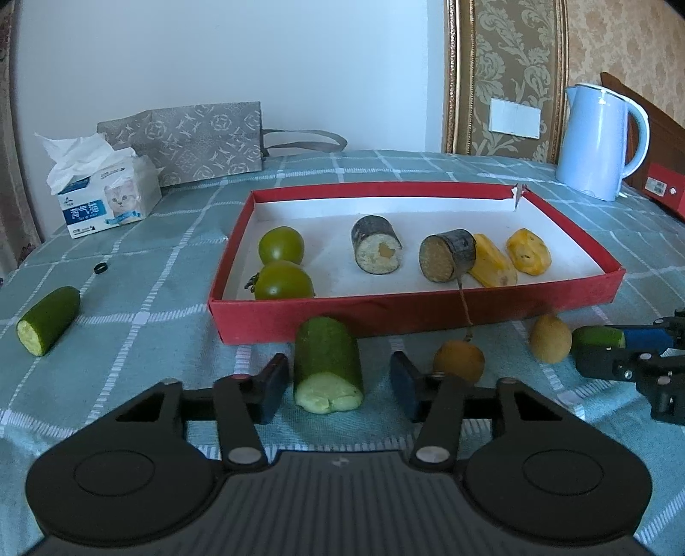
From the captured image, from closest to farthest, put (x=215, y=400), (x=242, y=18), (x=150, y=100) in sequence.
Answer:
(x=215, y=400) < (x=242, y=18) < (x=150, y=100)

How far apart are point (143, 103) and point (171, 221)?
0.541m

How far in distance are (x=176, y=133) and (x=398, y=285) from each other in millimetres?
420

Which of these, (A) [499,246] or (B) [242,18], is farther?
(B) [242,18]

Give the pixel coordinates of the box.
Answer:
(385,314)

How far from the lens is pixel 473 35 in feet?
1.730

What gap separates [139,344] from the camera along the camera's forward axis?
180 mm

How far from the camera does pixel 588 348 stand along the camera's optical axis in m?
0.142

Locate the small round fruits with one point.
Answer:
(458,362)

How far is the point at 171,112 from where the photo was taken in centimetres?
39.7

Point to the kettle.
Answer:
[600, 141]

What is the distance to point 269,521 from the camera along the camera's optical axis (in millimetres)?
42

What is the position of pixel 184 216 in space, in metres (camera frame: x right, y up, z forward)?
(-0.189, 0.083, 0.351)

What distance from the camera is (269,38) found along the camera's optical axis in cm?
57.1

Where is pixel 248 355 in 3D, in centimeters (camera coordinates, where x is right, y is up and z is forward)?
(-5.3, -4.0, 17.6)

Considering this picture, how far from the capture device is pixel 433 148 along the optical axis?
28.79 inches

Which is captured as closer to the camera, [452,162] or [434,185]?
[434,185]

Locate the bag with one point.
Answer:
(189, 141)

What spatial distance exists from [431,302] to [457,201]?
0.213 m

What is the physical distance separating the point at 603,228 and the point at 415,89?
0.567 metres

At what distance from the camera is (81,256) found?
0.921 feet

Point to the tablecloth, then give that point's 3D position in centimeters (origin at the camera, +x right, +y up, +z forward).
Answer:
(171,274), at (-14.3, 0.9, 24.7)
